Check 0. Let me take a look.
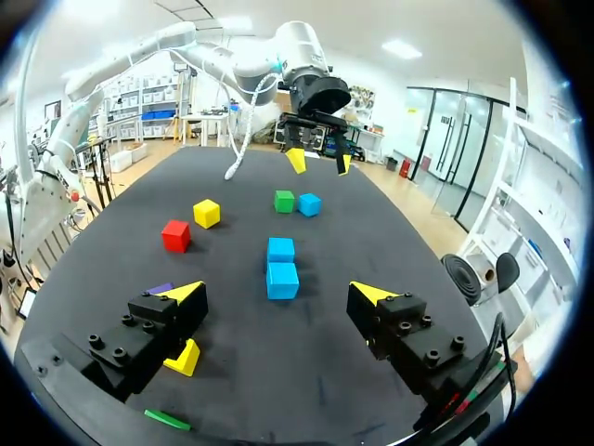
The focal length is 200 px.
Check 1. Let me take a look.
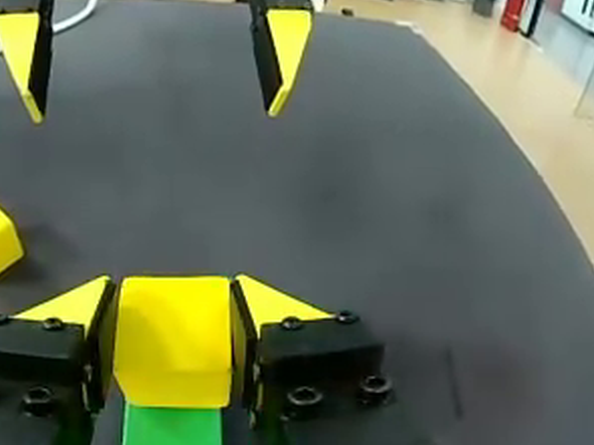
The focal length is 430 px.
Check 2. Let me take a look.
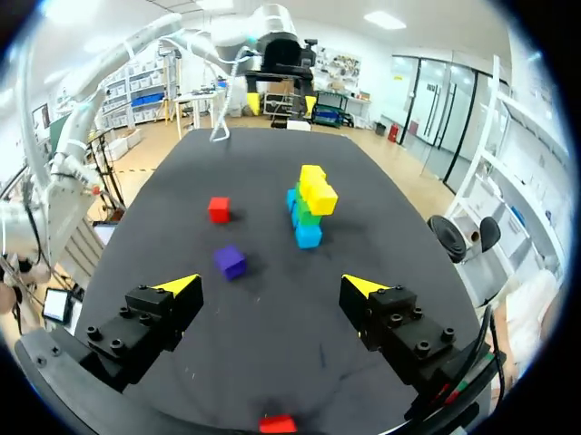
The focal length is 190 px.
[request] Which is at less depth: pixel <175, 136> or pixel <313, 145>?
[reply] pixel <313, 145>
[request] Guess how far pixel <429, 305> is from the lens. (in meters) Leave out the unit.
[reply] 0.208
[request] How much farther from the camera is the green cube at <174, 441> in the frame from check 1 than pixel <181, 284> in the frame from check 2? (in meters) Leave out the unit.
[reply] 0.031
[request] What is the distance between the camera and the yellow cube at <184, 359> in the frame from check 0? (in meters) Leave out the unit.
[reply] 0.104
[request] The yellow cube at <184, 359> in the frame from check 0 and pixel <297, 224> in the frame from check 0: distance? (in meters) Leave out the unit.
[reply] 0.268
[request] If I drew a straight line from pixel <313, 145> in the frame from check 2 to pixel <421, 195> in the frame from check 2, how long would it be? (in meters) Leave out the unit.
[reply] 2.305
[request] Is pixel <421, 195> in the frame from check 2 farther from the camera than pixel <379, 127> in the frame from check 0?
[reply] no
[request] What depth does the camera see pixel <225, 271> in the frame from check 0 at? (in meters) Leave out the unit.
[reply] 0.225
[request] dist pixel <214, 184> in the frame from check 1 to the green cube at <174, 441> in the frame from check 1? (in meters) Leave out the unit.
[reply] 0.193
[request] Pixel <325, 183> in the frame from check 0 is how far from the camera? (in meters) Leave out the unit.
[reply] 0.516
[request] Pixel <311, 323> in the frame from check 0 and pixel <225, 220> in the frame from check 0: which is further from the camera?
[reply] pixel <225, 220> in the frame from check 0
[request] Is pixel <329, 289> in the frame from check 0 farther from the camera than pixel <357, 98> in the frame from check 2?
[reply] no
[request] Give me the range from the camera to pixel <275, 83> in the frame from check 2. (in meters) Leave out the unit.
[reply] 3.241
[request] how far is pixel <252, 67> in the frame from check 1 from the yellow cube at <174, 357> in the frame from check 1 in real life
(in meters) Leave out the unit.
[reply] 0.365
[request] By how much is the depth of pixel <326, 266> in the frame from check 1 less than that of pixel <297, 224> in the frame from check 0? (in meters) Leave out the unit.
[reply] 0.081
